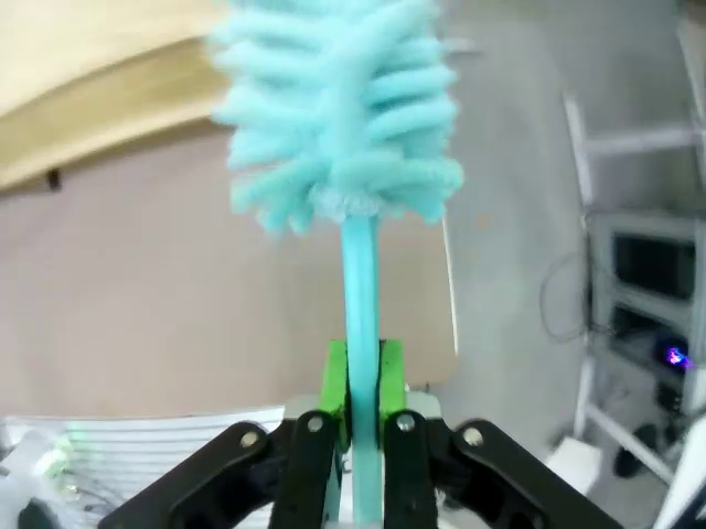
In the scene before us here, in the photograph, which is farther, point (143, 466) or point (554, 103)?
point (554, 103)

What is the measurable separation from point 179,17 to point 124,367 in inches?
20.67

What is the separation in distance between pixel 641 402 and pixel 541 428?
2.289ft

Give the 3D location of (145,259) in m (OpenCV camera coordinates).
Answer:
(-0.309, -0.017, 0.541)

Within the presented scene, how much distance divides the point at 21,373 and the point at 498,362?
1.618m

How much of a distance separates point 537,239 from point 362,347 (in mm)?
1577

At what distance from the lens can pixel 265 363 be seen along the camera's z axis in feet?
1.909

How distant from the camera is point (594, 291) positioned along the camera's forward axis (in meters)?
1.456

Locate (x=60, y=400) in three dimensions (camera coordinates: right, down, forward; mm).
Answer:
(-541, 242, 570)

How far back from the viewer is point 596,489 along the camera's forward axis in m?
1.754

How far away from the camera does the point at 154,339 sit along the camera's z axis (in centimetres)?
56.4

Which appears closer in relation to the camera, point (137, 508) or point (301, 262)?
point (137, 508)

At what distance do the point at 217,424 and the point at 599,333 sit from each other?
1.501 meters

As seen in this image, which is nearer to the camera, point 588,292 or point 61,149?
point 61,149

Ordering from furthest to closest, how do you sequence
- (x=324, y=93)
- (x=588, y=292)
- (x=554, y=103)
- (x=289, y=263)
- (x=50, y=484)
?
(x=588, y=292) → (x=554, y=103) → (x=50, y=484) → (x=289, y=263) → (x=324, y=93)

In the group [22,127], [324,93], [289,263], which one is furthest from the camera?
[289,263]

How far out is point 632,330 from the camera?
1320 mm

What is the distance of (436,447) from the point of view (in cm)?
9.7

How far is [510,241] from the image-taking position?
1.487 meters

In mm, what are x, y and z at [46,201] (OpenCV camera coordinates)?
(-498, -114, 509)

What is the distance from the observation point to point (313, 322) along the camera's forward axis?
1.888ft

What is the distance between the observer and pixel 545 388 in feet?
5.294

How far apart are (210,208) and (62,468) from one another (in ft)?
2.560
